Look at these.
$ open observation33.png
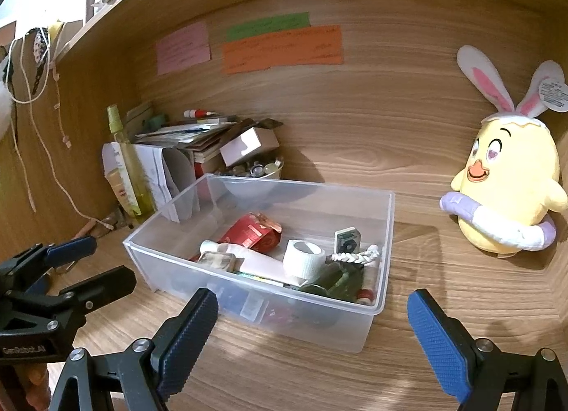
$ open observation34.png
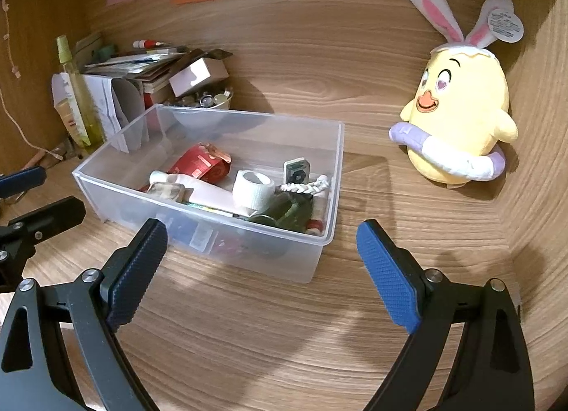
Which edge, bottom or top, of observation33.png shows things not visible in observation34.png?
top
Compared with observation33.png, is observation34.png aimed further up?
no
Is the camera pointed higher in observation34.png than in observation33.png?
no
